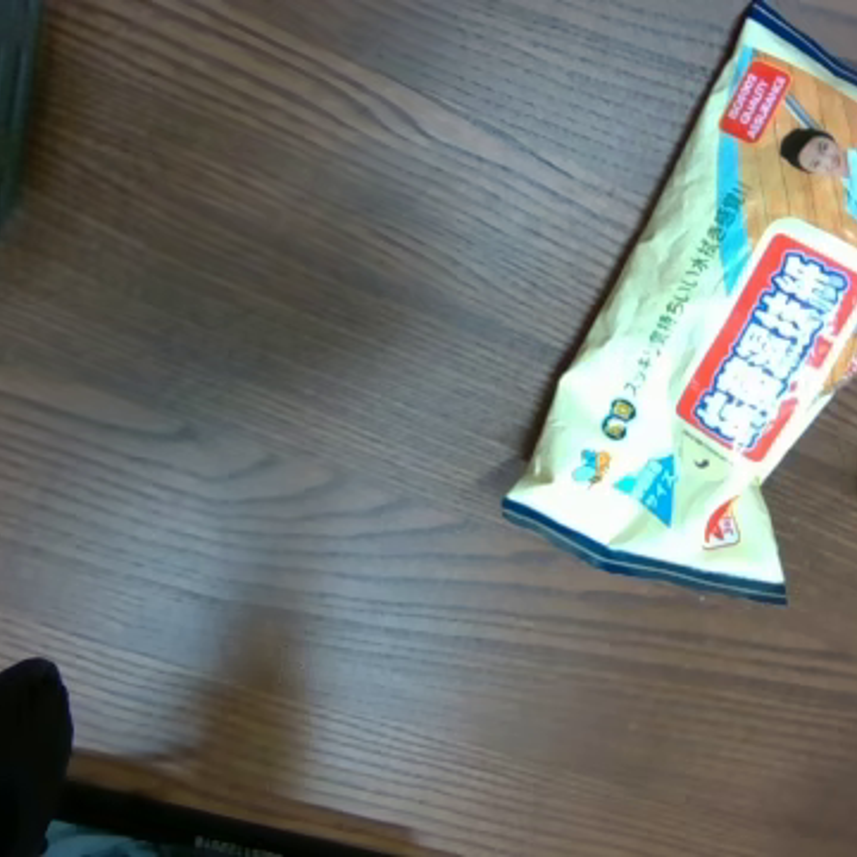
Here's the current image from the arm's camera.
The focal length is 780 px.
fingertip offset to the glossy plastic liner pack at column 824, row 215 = Right: 14 centimeters, up: 2 centimeters, forward: 24 centimeters.
